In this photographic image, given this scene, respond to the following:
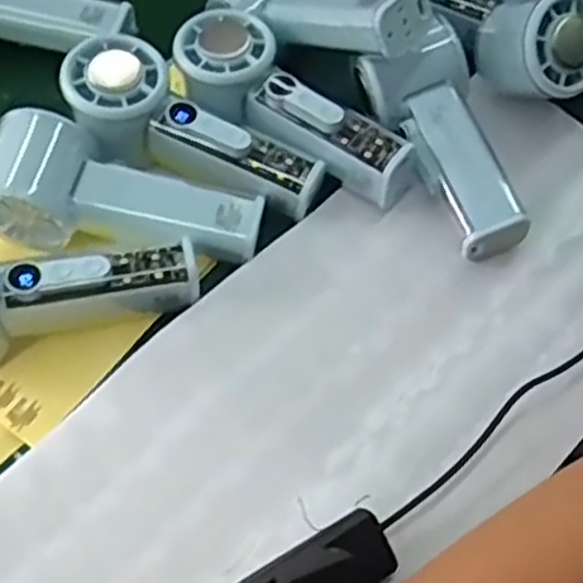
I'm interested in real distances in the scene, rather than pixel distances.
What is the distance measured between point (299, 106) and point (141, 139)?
9.3 centimetres

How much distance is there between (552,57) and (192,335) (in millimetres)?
253

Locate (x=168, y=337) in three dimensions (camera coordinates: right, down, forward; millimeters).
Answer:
(-64, 24, 413)

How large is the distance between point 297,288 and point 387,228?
0.07 metres

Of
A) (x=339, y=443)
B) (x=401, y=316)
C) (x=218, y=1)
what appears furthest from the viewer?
(x=218, y=1)

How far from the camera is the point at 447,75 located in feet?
1.52

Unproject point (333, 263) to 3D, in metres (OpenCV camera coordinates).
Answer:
(0.024, -0.016, 0.444)

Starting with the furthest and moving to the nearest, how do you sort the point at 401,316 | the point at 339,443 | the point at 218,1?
the point at 218,1 > the point at 401,316 > the point at 339,443

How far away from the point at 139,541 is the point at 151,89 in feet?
0.80

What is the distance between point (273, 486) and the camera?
1.220ft

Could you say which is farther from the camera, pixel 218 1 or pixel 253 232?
pixel 218 1

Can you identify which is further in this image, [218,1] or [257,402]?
[218,1]

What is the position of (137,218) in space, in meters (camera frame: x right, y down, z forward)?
(-0.084, -0.040, 0.438)

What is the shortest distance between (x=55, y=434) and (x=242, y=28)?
0.25m

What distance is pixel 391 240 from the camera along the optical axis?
451mm

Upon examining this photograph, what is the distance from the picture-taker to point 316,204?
47.2cm

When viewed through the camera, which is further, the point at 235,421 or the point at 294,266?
the point at 294,266

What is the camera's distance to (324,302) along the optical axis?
0.43m

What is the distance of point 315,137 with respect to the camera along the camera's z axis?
448 mm

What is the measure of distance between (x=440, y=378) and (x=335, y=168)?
136 mm

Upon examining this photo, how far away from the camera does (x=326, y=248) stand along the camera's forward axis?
0.45 metres

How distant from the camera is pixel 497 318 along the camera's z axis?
0.43 m

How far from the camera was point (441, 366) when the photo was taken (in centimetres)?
41.6
